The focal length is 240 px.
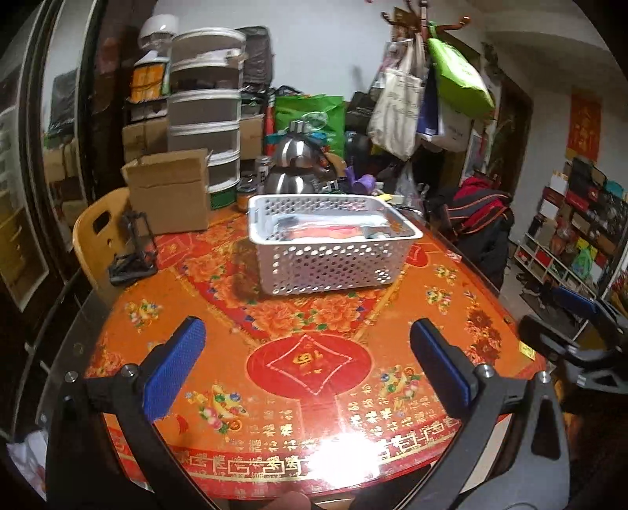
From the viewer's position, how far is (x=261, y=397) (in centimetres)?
26.1

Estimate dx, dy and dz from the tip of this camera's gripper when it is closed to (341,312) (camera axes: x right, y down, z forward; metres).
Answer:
(0.059, 0.077, 0.274)

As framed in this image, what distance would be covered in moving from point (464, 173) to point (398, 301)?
7.175 feet

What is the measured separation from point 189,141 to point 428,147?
1.046 m

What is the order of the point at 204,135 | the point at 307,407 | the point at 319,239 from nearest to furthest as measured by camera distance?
the point at 307,407 < the point at 319,239 < the point at 204,135

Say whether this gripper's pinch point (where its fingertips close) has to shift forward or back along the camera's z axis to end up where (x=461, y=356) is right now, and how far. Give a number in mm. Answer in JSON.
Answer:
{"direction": "back", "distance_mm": 57}

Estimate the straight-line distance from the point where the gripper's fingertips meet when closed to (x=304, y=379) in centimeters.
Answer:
21.4

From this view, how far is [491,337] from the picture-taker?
13.68 inches

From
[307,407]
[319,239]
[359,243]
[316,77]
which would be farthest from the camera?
[316,77]

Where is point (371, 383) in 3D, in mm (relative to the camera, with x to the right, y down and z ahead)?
(88, 187, 288)

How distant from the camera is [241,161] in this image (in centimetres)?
108.2

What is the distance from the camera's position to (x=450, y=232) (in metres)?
0.900

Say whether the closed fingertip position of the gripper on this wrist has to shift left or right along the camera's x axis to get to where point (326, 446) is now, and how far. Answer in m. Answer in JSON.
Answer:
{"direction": "right", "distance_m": 0.022}

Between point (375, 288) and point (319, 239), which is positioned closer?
point (319, 239)

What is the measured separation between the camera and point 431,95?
0.732 m

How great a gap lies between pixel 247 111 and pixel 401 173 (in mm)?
774

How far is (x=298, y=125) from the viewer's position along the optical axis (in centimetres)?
57.4

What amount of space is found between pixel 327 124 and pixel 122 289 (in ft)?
3.825

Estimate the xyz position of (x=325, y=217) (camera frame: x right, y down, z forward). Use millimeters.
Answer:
(34, -57, 454)

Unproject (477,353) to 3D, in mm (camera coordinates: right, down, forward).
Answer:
(300, 188, 320)

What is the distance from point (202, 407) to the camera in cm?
23.3

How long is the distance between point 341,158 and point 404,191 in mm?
381

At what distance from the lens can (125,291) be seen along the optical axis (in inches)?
14.78

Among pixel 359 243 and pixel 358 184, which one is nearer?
pixel 359 243

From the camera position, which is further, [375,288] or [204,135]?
[204,135]

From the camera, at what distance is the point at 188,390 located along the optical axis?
0.814ft

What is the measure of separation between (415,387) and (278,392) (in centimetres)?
19.3
